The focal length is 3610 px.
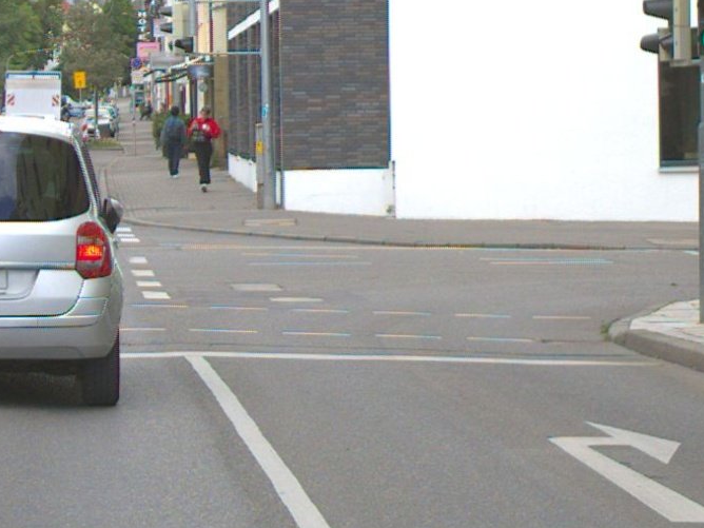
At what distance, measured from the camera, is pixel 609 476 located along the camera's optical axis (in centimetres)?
1594

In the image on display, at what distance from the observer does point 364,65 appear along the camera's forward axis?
193 ft

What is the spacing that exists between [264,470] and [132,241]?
3.32 m

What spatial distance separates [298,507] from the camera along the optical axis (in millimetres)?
14172

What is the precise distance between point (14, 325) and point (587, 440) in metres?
3.01

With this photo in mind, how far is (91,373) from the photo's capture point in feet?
63.1

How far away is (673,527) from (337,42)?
4509 cm

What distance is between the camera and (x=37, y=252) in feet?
61.0

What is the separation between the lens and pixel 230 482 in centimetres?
1526

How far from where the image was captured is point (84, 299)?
18.6 meters

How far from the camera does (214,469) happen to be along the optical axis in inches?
619

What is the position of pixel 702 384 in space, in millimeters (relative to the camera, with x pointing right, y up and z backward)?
(2105, -717, -22000)

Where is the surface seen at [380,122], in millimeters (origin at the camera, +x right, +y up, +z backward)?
(479, 2270, -58821)

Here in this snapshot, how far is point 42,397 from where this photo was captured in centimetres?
1988

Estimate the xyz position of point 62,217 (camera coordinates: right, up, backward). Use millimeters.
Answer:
(-1496, 239, -18668)
